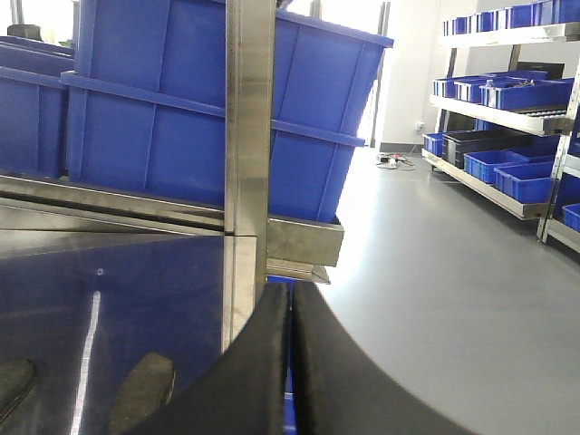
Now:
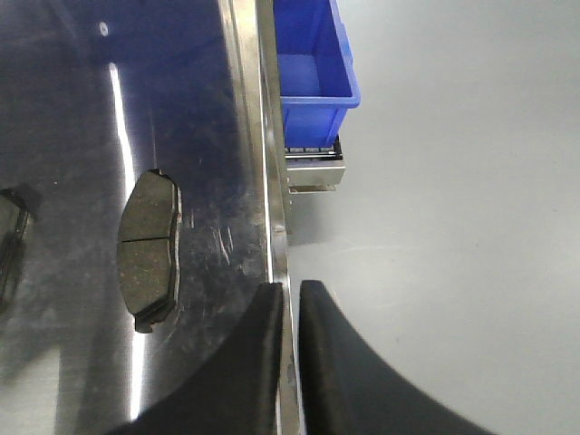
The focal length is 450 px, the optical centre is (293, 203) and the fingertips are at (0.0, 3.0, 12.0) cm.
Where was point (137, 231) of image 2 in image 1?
[134, 391]
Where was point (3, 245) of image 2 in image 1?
[9, 394]
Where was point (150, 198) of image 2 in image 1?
[151, 370]
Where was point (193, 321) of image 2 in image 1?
out of view
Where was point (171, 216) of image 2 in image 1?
[166, 385]
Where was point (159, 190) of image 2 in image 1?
[159, 366]
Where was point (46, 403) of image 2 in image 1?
out of view
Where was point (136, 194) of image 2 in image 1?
[138, 366]
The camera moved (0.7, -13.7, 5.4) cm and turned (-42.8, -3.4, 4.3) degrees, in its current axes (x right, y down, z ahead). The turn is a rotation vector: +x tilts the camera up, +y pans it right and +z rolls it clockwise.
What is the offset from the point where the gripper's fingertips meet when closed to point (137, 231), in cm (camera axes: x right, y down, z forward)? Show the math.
Same point in image 1: (134, 391)
Lens distortion: small
With the camera's turn undone = (134, 391) rotated by (42.8, 3.4, -4.3) degrees = (169, 48)
Parallax in y = 48 - 231 = -183 px
Pixels from centre = 48 - 203 = -155 px
Depth = (focal length * move down - pixels from centre * move ahead) / parallax = (450 * (-13.7) - (-155) * 5.4) / (-183) = (-6165 - (-837)) / (-183) = -5328 / (-183) = 29.1 cm
Right of the camera = (x - centre x) * depth / focal length = (137 - 293) * 29.1 / 450 = -10.1 cm
Down from the camera = (y - centre y) * depth / focal length = (231 - 203) * 29.1 / 450 = 1.8 cm
From the fingertips = (right, down, depth) - fingertips = (-10.1, 1.8, 29.1) - (0.0, 3.0, 12.0) = (-10.1, -1.2, 17.1) cm
Between the fingers? no
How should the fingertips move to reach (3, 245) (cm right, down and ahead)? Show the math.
Same point in image 1: (9, 394)
Lens distortion: small
With the camera's turn undone = (9, 394) rotated by (42.8, 3.4, -4.3) degrees = (56, 60)
Parallax in y = 60 - 245 = -185 px
Pixels from centre = 60 - 203 = -143 px
Depth = (focal length * move down - pixels from centre * move ahead) / parallax = (450 * (-13.7) - (-143) * 5.4) / (-185) = (-6165 - (-772.2)) / (-185) = -5392.8 / (-185) = 29.2 cm
Right of the camera ≈ -18.7 cm
Down from the camera ≈ 2.7 cm
From the fingertips = (right, down, depth) - fingertips = (-18.7, 2.7, 29.2) - (0.0, 3.0, 12.0) = (-18.7, -0.3, 17.2) cm
Between the fingers? no
